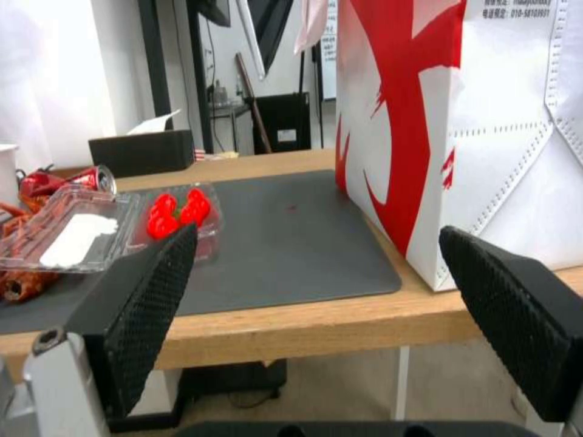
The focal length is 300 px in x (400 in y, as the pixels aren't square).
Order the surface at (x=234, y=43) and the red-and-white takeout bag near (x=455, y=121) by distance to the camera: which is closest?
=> red-and-white takeout bag near (x=455, y=121)
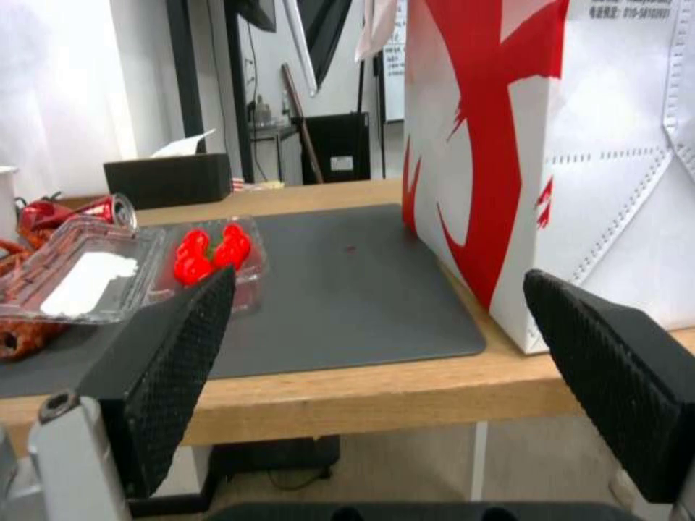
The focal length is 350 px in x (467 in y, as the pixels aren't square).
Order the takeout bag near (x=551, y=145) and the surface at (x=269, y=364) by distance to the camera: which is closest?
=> takeout bag near (x=551, y=145)
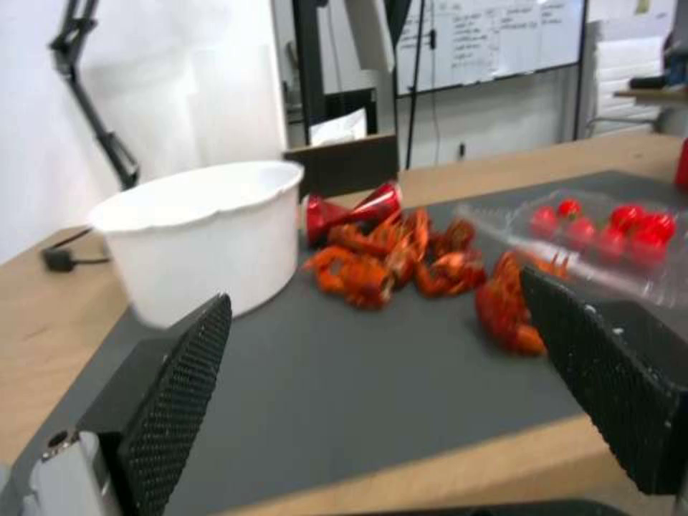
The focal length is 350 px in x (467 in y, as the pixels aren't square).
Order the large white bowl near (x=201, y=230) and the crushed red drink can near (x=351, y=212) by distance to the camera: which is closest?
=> large white bowl
